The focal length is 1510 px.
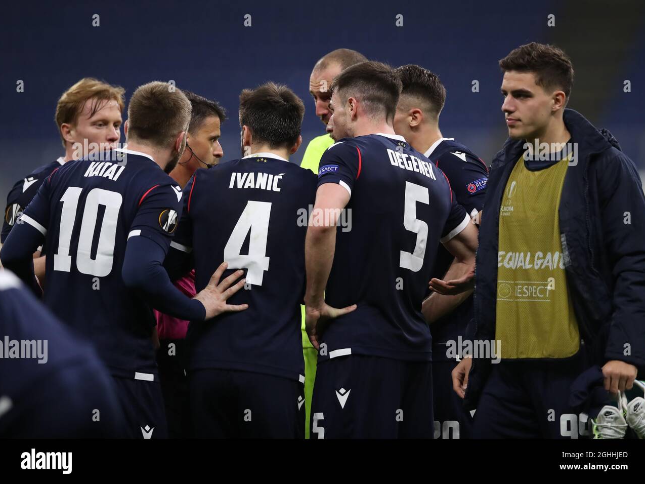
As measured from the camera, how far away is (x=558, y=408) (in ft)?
19.0

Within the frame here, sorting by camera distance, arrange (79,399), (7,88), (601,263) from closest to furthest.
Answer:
(79,399) < (601,263) < (7,88)

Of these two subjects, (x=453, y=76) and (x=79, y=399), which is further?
(x=453, y=76)

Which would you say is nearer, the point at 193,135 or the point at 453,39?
the point at 193,135

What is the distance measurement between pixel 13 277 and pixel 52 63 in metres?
19.0

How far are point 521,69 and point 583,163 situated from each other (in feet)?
2.35

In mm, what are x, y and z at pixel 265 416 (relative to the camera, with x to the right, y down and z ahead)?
(-225, 685, 5922)

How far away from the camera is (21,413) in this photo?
214 cm

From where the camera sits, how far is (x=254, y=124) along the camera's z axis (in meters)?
6.54

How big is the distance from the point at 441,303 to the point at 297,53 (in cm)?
1439

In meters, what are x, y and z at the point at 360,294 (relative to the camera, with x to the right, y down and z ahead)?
(0.16, 0.22, 6.23)

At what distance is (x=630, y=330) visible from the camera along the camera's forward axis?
215 inches

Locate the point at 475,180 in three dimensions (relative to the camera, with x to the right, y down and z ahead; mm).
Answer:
(767, -307, 7534)

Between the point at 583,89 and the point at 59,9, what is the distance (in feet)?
24.8

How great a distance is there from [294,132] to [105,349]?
1.36 metres

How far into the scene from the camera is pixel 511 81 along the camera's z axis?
6401 mm

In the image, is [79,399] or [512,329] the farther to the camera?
[512,329]

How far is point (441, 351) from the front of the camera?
7550mm

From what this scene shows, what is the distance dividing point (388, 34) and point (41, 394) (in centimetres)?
1945

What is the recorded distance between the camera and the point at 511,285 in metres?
6.16

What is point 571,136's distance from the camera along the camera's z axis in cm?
610

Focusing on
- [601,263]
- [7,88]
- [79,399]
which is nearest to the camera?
[79,399]

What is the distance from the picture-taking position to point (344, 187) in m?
5.98
